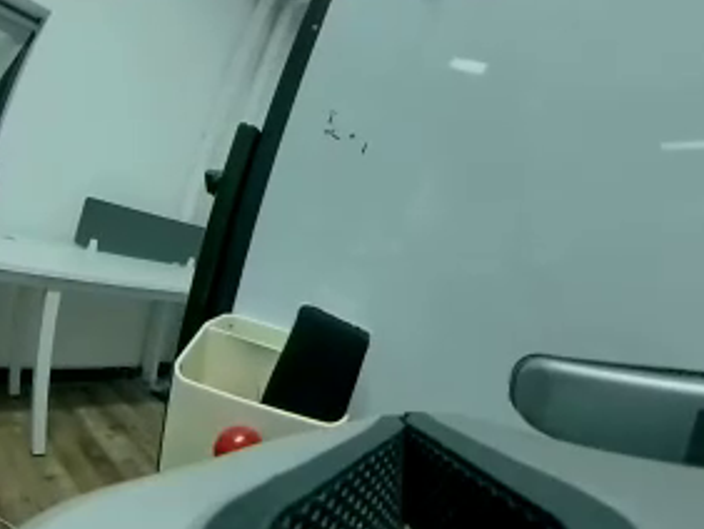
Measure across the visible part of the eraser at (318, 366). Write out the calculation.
Physical size ≈ 5.1 cm
Opposite edges: (282, 352), (354, 380)
Size in pixels = √((354 - 282)² + (380 - 352)²) = 77 px
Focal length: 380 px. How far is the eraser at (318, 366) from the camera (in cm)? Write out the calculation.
Depth = focal length · physical size / size in pixels = 380 · 5.1 / 77 = 25.2 cm
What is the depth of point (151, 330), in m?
2.09
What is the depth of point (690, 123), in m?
0.36
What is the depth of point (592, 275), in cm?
34.5
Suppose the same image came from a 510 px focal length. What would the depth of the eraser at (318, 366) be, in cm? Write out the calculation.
Depth = focal length · physical size / size in pixels = 510 · 5.1 / 77 = 33.8 cm
